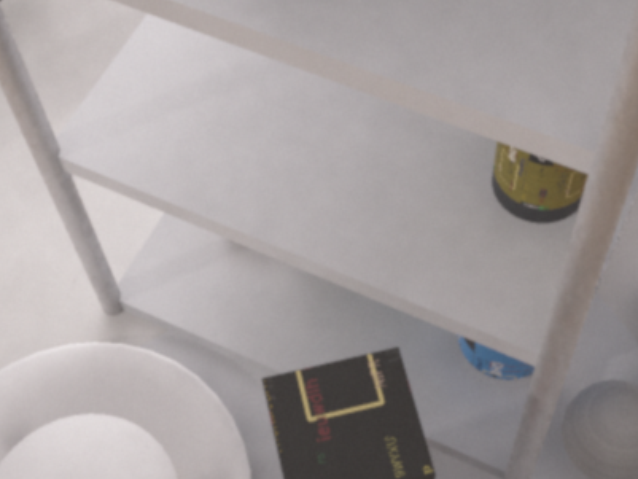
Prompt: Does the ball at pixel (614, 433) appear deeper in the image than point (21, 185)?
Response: no

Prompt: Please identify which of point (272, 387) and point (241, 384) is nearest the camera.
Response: point (272, 387)

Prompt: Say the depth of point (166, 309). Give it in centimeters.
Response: about 81.5cm

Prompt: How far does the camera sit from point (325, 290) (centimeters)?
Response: about 81.6cm

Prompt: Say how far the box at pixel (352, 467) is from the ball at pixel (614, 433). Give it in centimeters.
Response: about 20.9cm

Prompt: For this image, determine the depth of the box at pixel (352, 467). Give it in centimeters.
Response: about 57.4cm

